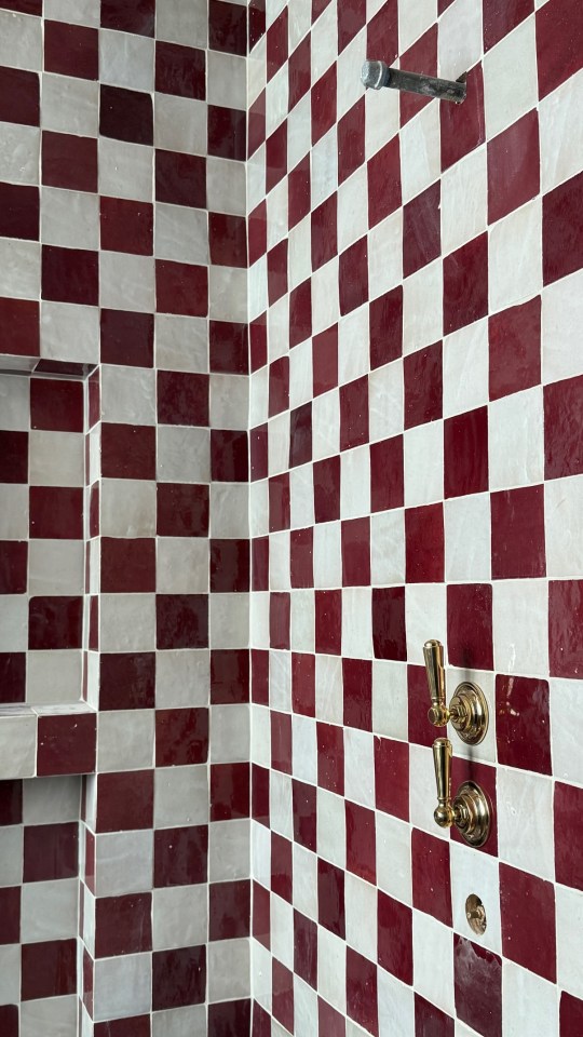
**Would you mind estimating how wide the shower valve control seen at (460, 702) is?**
0.06 metres

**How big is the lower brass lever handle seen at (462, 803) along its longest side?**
0.11 metres

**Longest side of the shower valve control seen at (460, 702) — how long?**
0.11 metres

